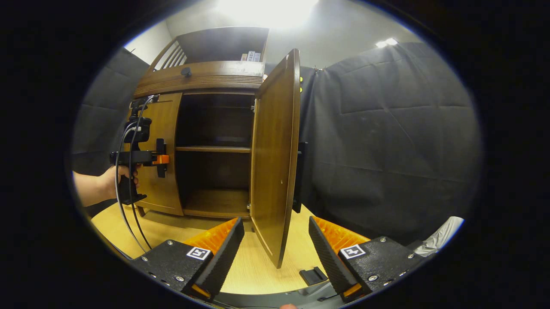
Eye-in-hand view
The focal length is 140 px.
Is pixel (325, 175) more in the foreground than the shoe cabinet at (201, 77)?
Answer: No
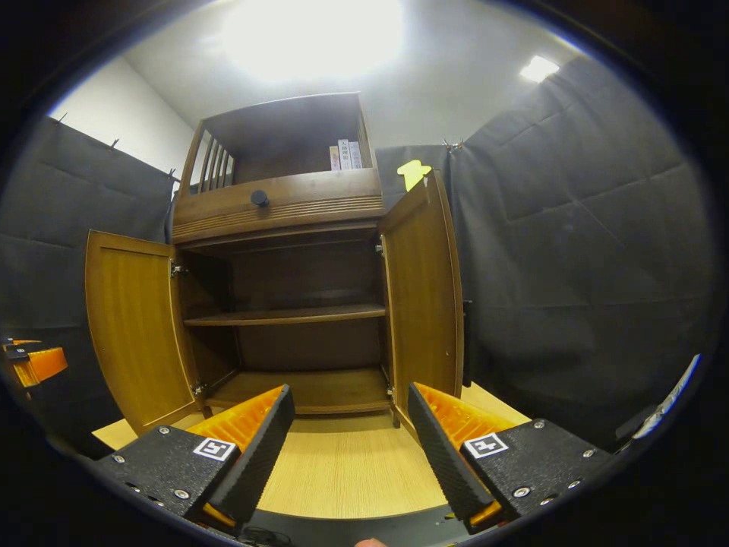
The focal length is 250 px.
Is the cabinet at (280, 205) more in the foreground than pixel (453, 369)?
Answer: No
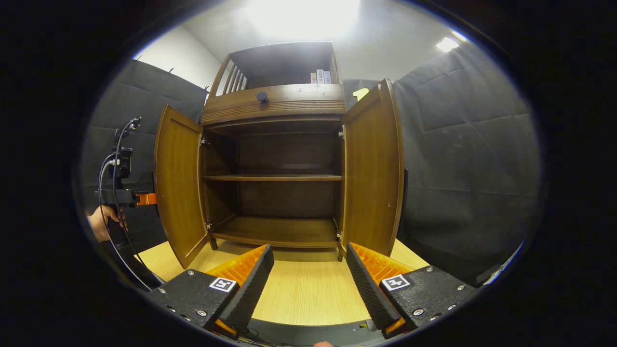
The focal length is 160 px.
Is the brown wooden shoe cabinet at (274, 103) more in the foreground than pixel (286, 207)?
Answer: Yes
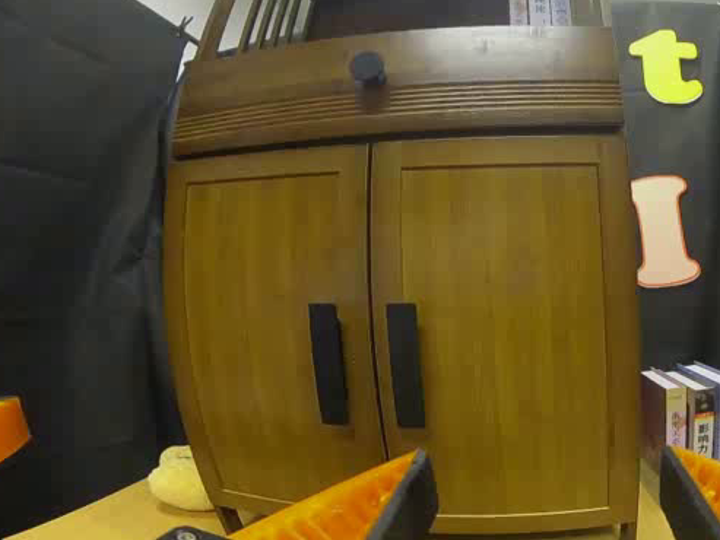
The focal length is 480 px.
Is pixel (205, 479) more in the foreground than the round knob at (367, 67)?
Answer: No
